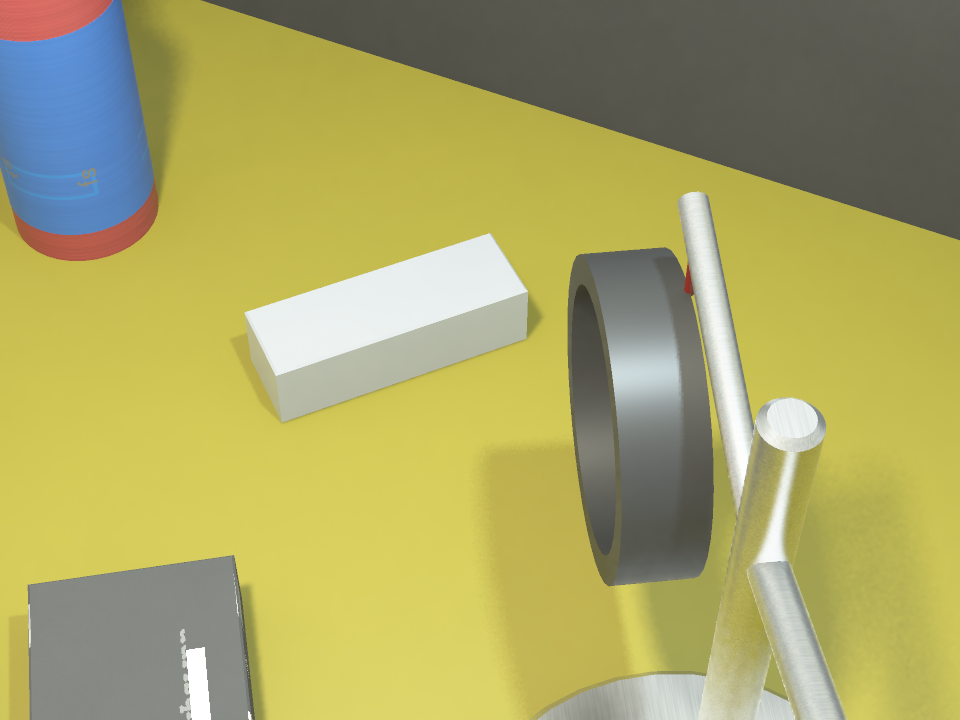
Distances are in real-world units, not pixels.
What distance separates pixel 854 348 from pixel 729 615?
0.960ft

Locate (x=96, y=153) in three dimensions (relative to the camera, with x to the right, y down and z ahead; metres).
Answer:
(-0.145, -0.078, 0.674)

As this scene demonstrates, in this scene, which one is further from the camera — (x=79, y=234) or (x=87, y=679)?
(x=79, y=234)

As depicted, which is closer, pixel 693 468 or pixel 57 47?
pixel 693 468

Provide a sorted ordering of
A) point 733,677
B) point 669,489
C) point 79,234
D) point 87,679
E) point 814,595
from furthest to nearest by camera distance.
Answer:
point 79,234
point 814,595
point 87,679
point 669,489
point 733,677

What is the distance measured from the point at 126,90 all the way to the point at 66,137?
0.029 m

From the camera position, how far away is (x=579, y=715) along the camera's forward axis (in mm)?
565

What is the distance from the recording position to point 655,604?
0.608 m

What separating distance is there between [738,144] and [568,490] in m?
0.184

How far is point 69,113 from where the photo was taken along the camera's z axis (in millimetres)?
655

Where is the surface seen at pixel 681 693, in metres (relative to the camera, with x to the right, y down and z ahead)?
(0.064, 0.107, 0.570)

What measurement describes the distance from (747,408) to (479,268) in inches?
10.43

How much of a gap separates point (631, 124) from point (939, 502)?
8.56 inches

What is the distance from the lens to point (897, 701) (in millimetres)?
584

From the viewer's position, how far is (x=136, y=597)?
22.68 inches

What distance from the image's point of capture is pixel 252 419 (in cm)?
66.0

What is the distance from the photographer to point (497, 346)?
68.1 cm

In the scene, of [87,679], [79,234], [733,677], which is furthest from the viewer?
[79,234]

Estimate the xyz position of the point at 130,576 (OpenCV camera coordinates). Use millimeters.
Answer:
(-114, 71, 581)

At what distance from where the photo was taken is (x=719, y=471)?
0.645 meters

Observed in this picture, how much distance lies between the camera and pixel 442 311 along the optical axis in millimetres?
657

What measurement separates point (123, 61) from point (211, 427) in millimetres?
140
